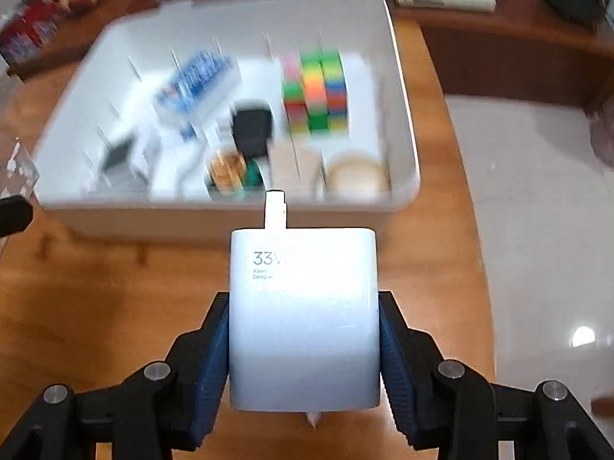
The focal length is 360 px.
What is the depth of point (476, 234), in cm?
26.8
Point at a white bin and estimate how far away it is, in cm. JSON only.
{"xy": [343, 19], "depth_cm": 32.9}
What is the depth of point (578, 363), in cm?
71.2
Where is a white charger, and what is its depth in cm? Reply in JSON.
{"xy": [304, 331], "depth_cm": 8.8}
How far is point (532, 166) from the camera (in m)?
1.01
